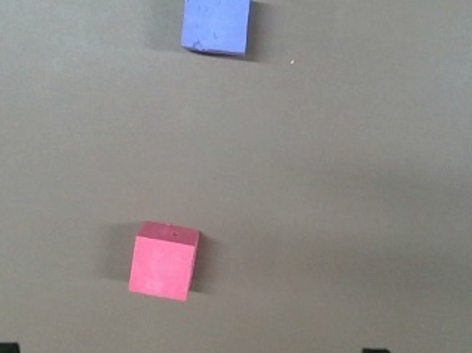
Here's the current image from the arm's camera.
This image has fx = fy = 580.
Question: Is the red-pink cube at (165, 246) too big across to fit between gripper fingers set to 2.8 cm?
Answer: yes

Question: To be placed on the red-pink cube at (165, 246), does the purple-blue cube at (217, 9) have to go down or up in the frame?
Answer: down

